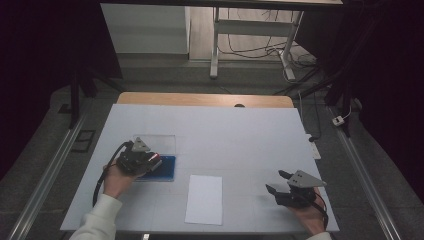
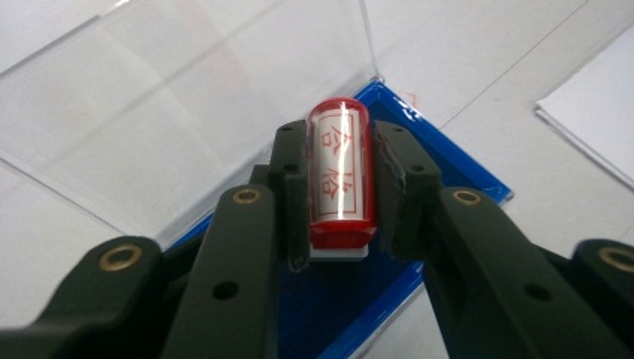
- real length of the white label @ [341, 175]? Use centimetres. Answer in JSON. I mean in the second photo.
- {"answer_cm": 3.6}
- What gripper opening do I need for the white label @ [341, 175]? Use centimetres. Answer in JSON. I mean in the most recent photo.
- {"answer_cm": 1.5}
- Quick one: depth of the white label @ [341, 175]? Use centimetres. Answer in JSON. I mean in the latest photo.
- {"answer_cm": 10.2}
